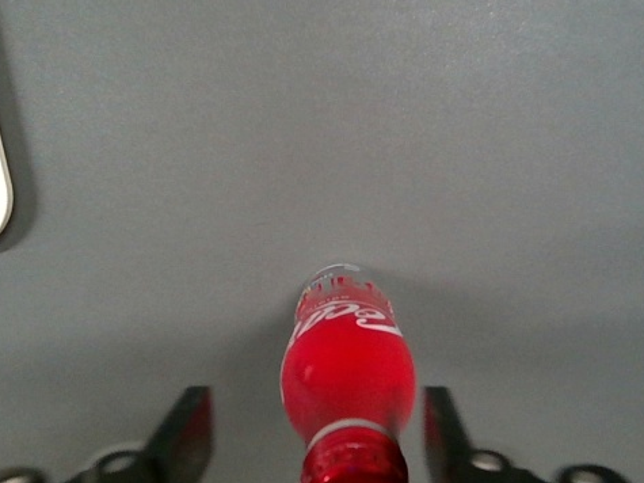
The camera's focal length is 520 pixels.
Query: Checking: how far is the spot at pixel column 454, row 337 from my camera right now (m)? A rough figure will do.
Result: 0.30 m
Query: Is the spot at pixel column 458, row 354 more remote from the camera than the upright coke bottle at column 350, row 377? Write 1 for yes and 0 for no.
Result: 1
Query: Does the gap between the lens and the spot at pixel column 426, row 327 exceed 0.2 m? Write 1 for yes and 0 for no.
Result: 1
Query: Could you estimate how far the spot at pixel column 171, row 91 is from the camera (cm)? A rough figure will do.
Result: 29 cm
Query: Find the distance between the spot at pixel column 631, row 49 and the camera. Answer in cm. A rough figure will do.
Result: 27 cm
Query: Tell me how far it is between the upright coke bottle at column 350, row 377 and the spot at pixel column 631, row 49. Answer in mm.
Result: 242 mm
